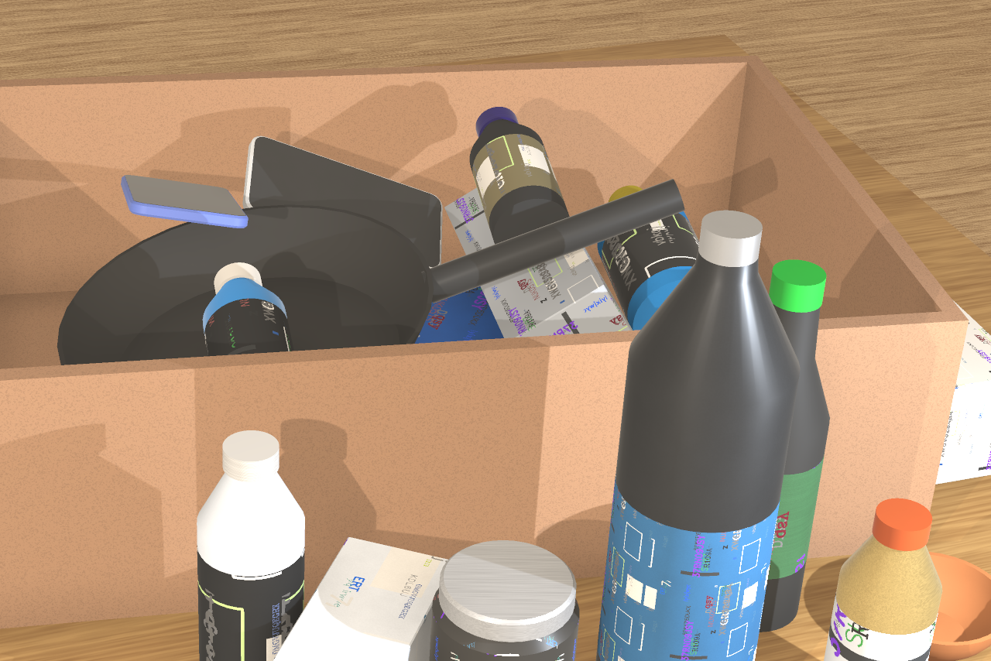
how far between pixel [437, 446] and the jar near [505, 605]
Answer: 0.142 meters
what is distance of the bottle near [887, 590] to the camera
Answer: 1.094 meters
Which lies at the greater depth: the phone near [182, 201] or the jar near [505, 605]?
Answer: the phone
How much distance separates the camera from pixel [781, 28]?
Answer: 4.093 meters
Tell me how far it is between pixel [618, 526] and the phone near [182, 201].
Answer: 0.412 meters
Estimate depth: pixel [336, 418].
Answer: 1.172 meters
How far away does pixel [546, 443] sit from the point where this was shot?
Answer: 1.213 meters
